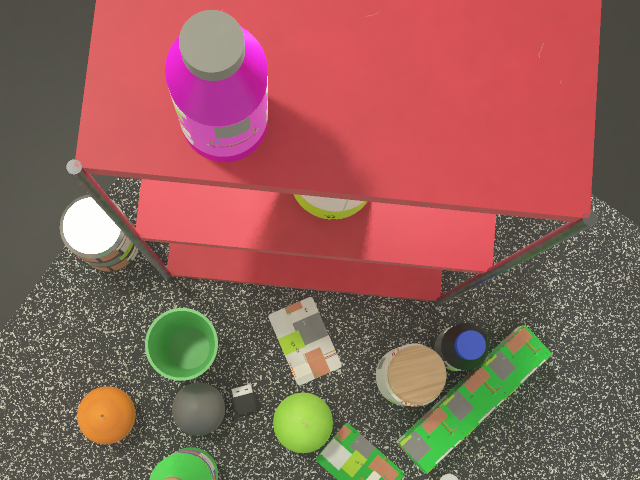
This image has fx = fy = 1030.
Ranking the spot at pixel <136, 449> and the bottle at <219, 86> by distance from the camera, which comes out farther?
The spot at pixel <136, 449>
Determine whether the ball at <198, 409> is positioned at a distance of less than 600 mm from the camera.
No
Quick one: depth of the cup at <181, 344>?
1145 mm
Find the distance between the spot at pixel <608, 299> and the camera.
1180 mm
